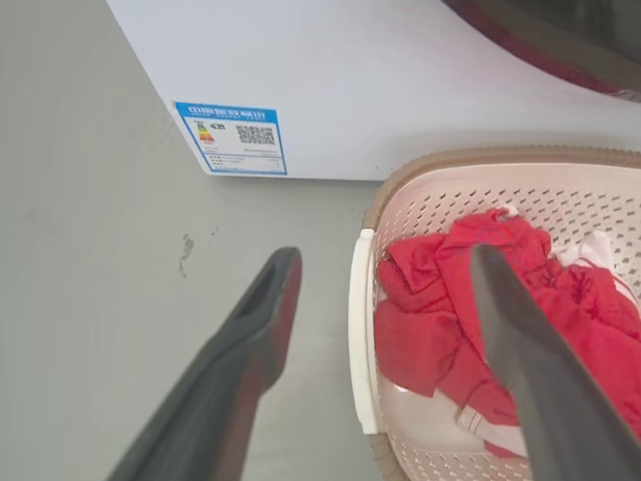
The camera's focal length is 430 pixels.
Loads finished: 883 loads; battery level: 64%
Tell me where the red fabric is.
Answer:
The red fabric is in the laundry basket.
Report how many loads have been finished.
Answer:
883 loads have been finished.
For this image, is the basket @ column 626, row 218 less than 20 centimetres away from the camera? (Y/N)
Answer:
N.
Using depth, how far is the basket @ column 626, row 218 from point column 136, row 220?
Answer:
The vector from the basket @ column 626, row 218 to point column 136, row 220 has a length of 46.7 centimetres.
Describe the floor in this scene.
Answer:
The floor is a plain, smooth grey surface with a few small dark marks.
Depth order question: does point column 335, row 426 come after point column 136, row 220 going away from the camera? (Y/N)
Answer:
N.
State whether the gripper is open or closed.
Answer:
The gripper is open.
